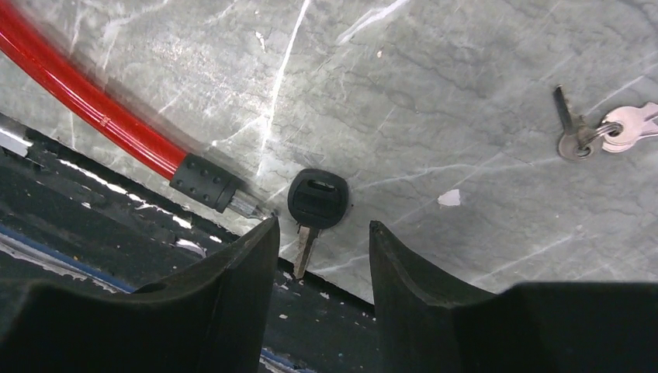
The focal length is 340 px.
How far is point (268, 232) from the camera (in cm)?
12.7
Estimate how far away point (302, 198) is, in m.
0.151
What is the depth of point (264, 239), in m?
0.119
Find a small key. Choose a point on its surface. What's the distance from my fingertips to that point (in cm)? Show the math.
Where the fingertips would meet: at (322, 227), depth ≈ 14.9 cm
Small key: at (636, 118), depth ≈ 12.5 cm
Ahead = object depth - fingertip depth = 12.5 - 14.9 = -2.4 cm
Right of the fingertips ≈ 11.9 cm
Down from the fingertips ≈ -4.4 cm
Total distance = √(ahead² + right² + down²) = √((-2.4)² + 11.9² + (-4.4)²) = 12.9 cm
